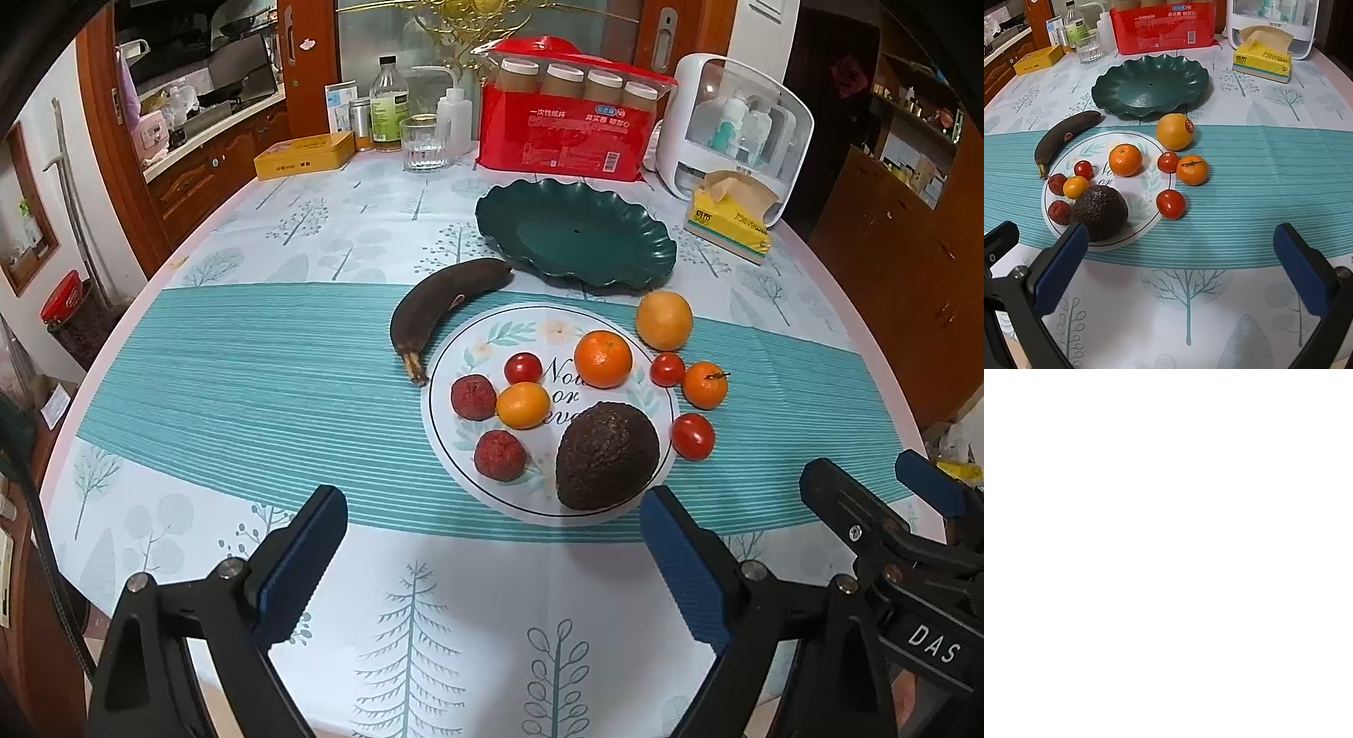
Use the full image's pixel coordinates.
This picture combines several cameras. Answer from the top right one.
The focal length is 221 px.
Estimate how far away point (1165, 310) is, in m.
0.19
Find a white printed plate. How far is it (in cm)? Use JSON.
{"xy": [1144, 219], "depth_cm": 25.8}
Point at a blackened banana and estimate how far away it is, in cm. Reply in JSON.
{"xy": [1064, 137], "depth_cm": 33.6}
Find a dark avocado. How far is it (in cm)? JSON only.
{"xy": [1100, 213], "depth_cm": 21.3}
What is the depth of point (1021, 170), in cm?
31.7
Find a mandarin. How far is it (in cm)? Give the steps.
Location: (1191, 170)
Endpoints: (1176, 170), (1208, 170)
Apparent size = 1208 - 1176 = 32 px
Real size: about 3.9 cm
Depth = focal length * real size / apparent size = 221 * 3.9 / 32 = 26.9 cm
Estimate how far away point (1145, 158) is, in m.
0.32
